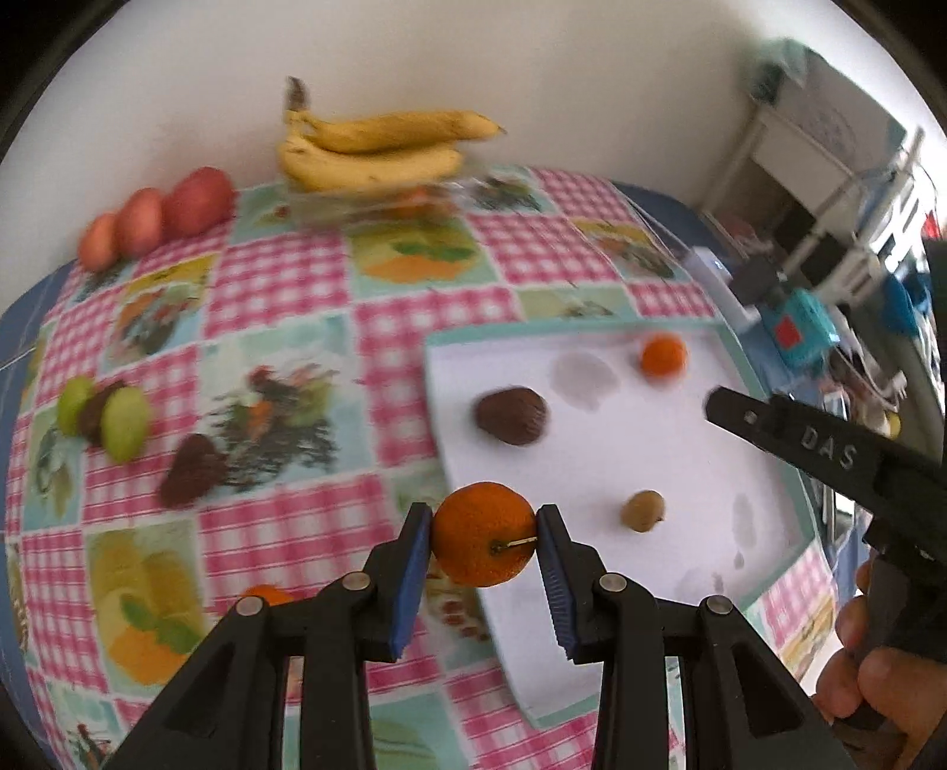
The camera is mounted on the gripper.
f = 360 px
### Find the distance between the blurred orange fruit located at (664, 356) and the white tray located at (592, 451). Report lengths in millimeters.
about 100 mm

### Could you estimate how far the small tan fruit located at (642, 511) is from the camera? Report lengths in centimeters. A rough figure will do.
about 20 cm

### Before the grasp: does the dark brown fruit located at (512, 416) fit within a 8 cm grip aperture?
yes

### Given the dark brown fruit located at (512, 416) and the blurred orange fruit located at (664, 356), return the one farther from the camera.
the blurred orange fruit

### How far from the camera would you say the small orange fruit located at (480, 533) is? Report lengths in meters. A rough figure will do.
about 0.11 m

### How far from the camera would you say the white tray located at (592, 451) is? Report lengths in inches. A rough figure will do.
about 9 in

